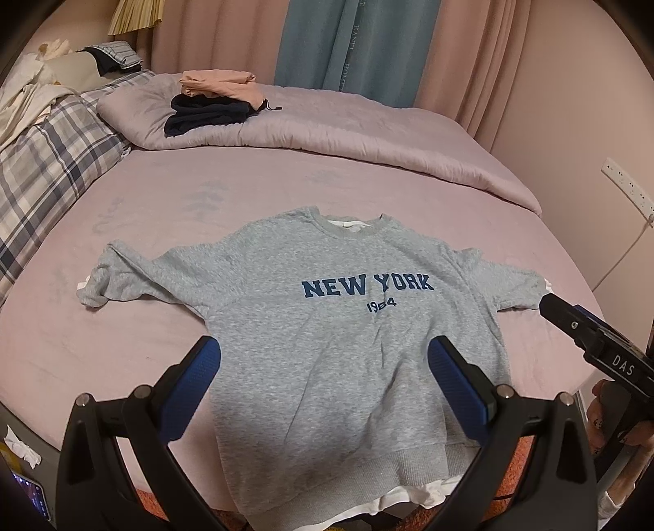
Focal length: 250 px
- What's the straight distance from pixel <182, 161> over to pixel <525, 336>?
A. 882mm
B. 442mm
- A.
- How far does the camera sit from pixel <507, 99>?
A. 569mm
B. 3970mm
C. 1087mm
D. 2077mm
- C.
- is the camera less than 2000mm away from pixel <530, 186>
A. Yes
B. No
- A.
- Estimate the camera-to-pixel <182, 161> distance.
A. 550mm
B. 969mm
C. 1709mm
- A.
